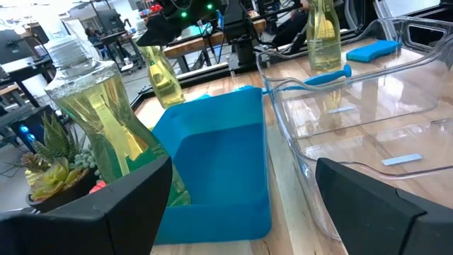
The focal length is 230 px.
**Which side should I shove the small green potted plant at 60,176 from, left or right, so it slides out of the frame across the closer side edge?**
right

**Where, left or right, would the tray at 362,120 be in a top-bottom flipped copy of the picture?**
right

**Is the small green potted plant at 60,176 in the direction the gripper goes when it moves left in the camera image?**
yes

